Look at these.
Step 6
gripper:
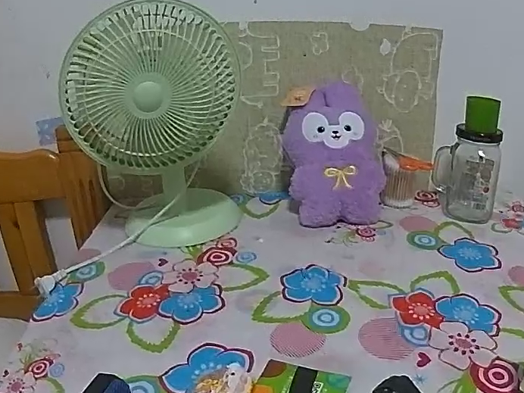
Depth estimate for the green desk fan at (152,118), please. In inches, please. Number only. 19.3
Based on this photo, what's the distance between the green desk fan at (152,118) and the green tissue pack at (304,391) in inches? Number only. 13.4
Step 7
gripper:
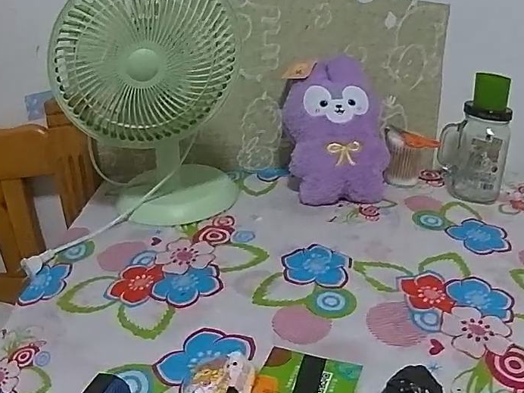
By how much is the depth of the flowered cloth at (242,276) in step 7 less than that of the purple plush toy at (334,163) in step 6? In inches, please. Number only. 6.7
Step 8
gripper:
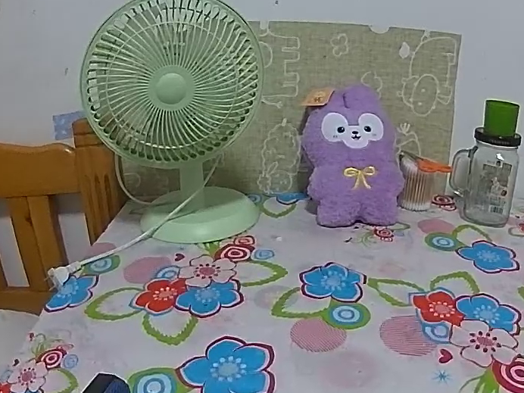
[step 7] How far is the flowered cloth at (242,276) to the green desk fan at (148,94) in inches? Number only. 8.7
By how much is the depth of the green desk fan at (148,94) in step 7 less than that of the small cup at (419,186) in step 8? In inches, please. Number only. 10.6
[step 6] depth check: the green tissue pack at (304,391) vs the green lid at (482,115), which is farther green lid
